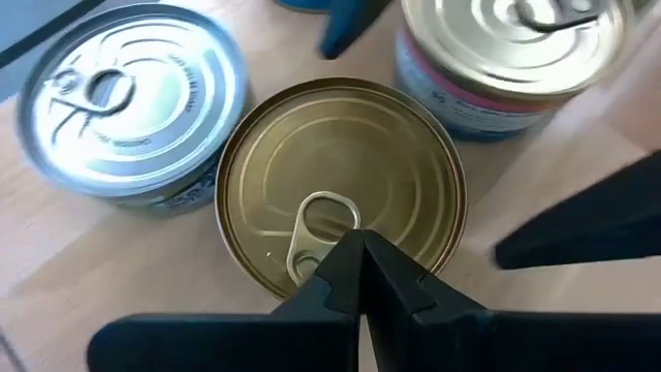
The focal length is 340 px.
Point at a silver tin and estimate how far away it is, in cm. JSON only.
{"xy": [134, 103], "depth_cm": 13.5}
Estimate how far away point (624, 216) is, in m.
0.080
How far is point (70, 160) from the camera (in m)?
0.129
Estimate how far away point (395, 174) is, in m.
0.112
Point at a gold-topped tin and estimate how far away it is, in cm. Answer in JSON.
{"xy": [338, 138], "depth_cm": 11.4}
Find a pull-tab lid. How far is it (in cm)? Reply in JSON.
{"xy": [529, 47], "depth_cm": 13.8}
